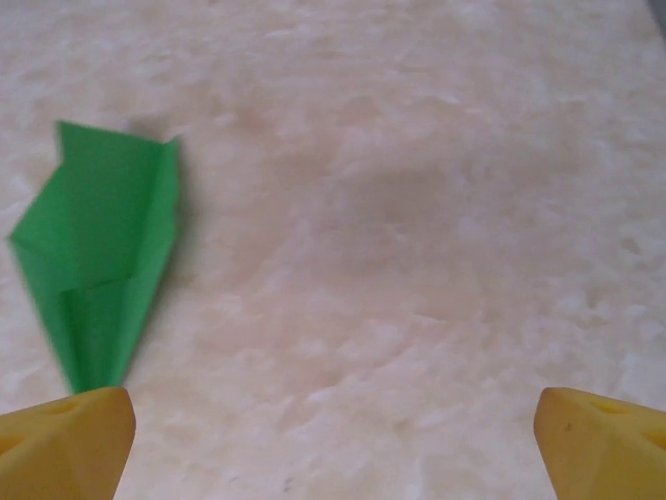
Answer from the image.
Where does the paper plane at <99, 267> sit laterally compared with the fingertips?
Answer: I'd say 14.9 cm left.
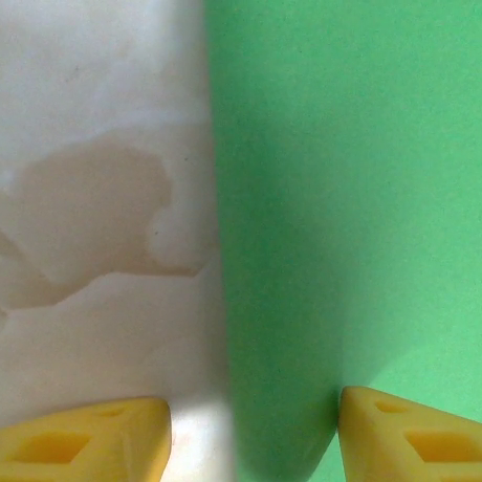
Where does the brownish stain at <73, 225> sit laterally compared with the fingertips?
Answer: I'd say 2.9 cm left.
